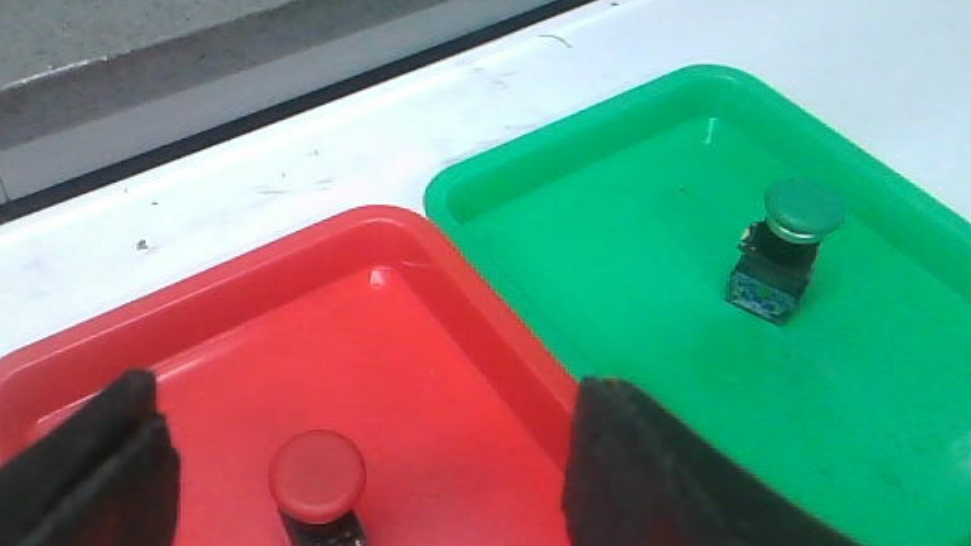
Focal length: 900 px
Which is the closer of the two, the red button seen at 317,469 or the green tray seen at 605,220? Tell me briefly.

I'd say the red button.

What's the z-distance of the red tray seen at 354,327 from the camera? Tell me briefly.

Approximately 498 mm.

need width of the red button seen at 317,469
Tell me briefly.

Around 36 mm, I'd say.

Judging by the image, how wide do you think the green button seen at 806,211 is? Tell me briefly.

It's about 39 mm across.

